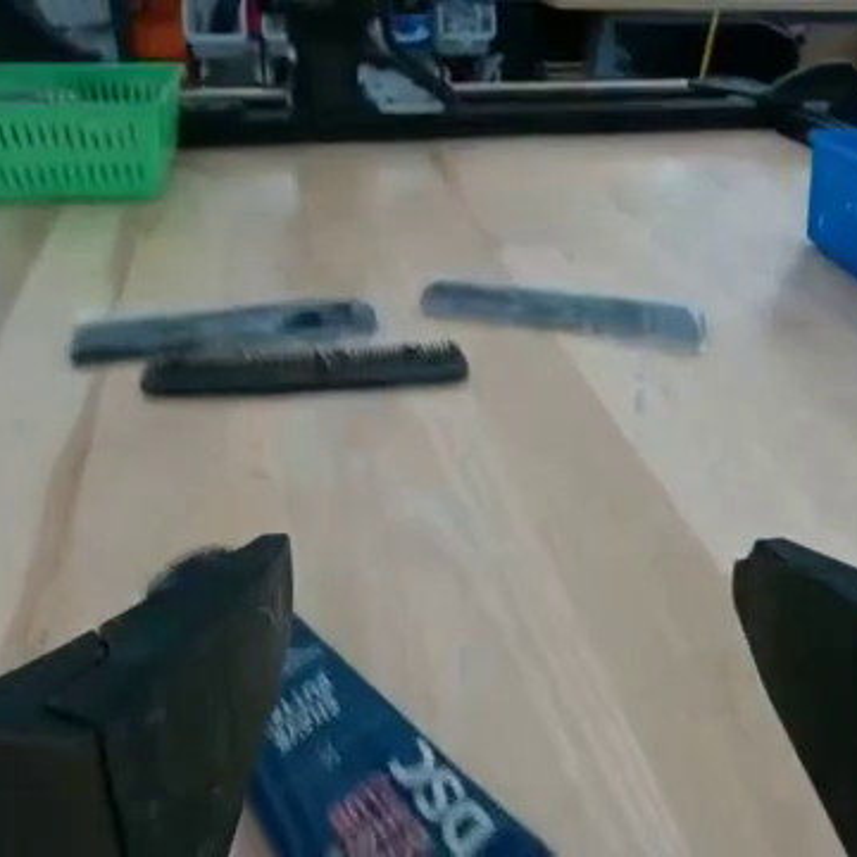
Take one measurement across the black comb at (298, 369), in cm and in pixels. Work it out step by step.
Real size ≈ 12.5 cm
Opposite edges: (143, 376), (464, 363)
Size in the image = sqrt((464 - 143)^2 + (376 - 363)^2) = 321 px
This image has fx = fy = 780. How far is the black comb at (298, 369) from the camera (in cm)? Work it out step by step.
Depth = focal length * real size / size in the image = 780 * 12.5 / 321 = 30.4 cm
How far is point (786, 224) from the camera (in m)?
0.466
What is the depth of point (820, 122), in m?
0.609
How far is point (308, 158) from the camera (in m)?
0.546
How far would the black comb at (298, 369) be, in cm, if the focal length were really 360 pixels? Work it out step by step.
Depth = focal length * real size / size in the image = 360 * 12.5 / 321 = 14.0 cm
